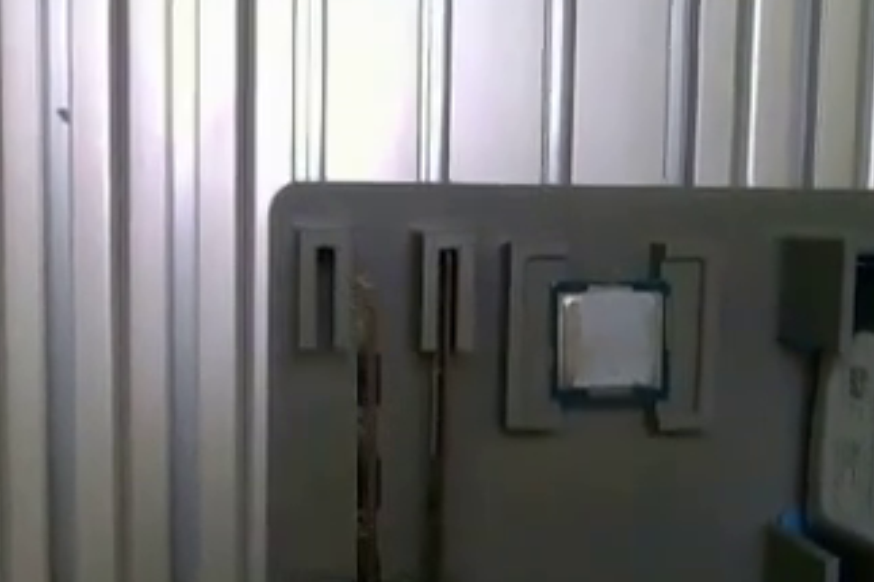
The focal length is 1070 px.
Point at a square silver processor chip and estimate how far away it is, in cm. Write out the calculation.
Position in the image: (607, 323)
Opposite edges: (556, 341), (664, 341)
Span in the image = 664 - 556 = 108 px
Physical span ≈ 3.3 cm
Depth = focal length × physical span / span in the image = 1070 × 3.3 / 108 = 32.7 cm
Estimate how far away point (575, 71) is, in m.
0.333
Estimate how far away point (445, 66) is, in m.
0.333
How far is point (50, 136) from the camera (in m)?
0.334
